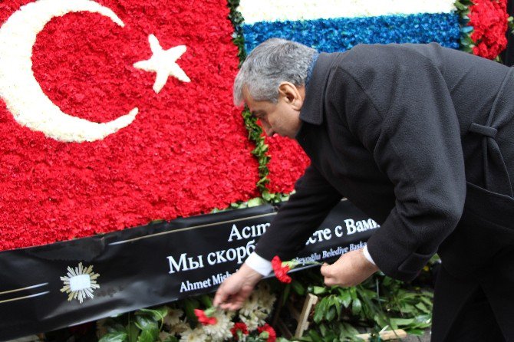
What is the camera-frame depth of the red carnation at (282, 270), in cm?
194.3
